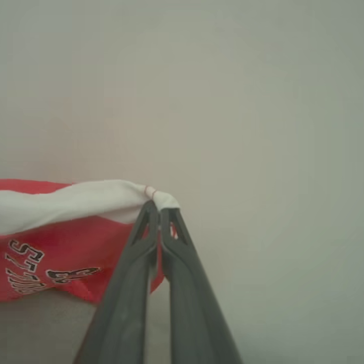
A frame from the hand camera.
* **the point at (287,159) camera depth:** 29 cm
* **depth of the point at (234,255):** 34 cm
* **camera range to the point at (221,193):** 32 cm
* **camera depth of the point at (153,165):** 33 cm
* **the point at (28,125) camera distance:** 35 cm
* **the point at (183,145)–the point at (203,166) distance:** 4 cm
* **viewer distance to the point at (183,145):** 31 cm
